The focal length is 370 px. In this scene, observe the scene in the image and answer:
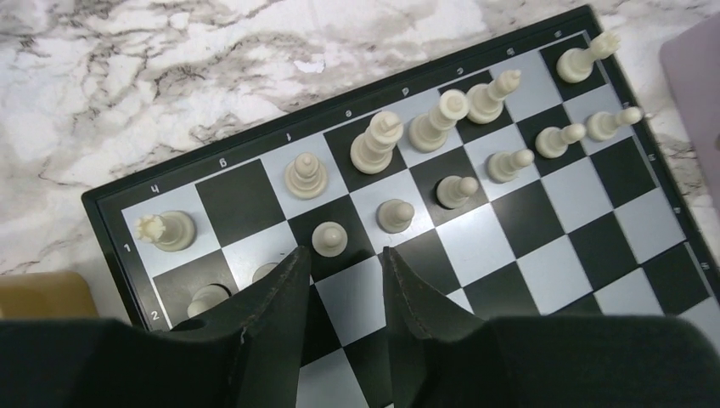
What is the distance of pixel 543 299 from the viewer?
0.183 meters

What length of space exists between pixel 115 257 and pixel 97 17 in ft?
0.409

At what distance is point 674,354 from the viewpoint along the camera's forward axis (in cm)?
3.2

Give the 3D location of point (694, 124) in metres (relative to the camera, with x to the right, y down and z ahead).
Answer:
(0.201, -0.051, 0.220)

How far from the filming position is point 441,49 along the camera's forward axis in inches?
8.24

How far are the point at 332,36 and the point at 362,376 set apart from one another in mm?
175

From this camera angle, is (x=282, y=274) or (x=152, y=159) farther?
(x=152, y=159)

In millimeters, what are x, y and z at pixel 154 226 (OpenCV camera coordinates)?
(-79, 7, 138)

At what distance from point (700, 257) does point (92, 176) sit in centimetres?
31.9

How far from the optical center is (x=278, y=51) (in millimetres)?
196

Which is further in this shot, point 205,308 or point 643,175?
point 643,175

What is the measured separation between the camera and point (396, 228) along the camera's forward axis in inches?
6.71

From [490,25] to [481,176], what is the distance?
9.7 cm

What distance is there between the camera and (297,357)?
0.109 m

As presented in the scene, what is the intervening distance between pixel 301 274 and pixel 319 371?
69mm

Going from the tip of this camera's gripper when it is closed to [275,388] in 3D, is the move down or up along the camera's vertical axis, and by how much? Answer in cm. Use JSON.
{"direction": "down", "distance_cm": 2.1}

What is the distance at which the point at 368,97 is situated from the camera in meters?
0.182

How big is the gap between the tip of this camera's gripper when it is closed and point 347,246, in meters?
0.023

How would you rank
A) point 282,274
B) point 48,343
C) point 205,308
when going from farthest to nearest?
1. point 205,308
2. point 282,274
3. point 48,343

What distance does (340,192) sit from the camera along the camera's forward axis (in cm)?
17.5

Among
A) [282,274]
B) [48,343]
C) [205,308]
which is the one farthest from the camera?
[205,308]

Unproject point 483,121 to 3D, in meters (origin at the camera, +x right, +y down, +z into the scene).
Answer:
(0.060, -0.043, 0.184)

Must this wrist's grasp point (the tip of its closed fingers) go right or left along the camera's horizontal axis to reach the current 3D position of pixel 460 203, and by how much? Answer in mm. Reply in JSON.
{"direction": "right", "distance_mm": 54}

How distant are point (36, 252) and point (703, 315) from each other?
33.7 cm

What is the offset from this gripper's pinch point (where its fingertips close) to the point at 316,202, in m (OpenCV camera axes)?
(-0.015, -0.021, 0.024)

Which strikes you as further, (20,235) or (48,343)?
(20,235)

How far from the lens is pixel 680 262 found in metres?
0.197
